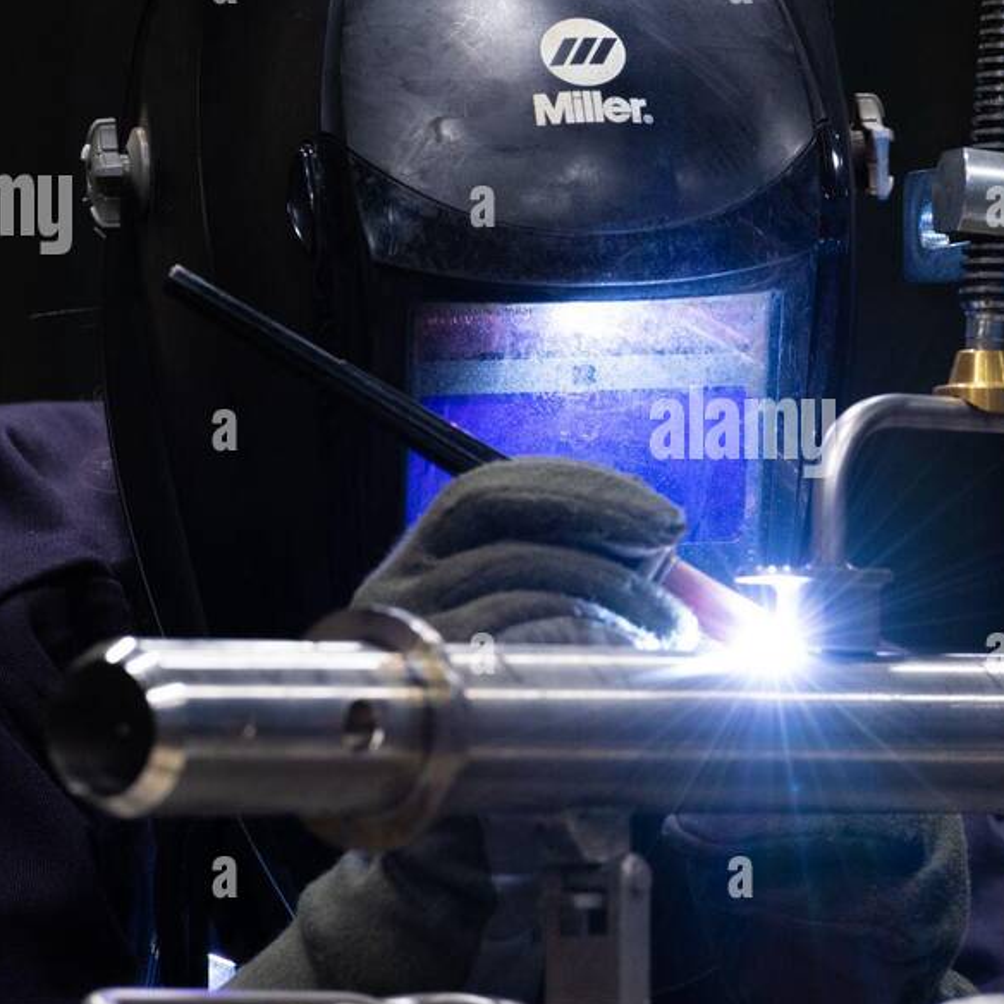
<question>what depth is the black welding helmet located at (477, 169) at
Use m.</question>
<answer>1.705</answer>
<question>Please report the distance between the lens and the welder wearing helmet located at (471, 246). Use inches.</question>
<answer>67.1</answer>
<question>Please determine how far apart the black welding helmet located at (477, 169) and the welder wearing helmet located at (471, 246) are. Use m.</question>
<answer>0.028</answer>
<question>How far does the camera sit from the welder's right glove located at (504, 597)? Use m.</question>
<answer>1.410</answer>
